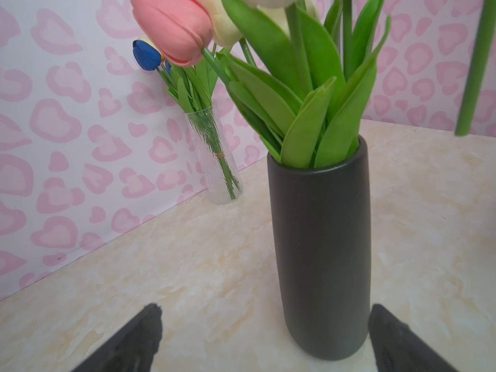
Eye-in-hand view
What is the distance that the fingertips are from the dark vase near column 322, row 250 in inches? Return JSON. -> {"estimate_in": 2.9}
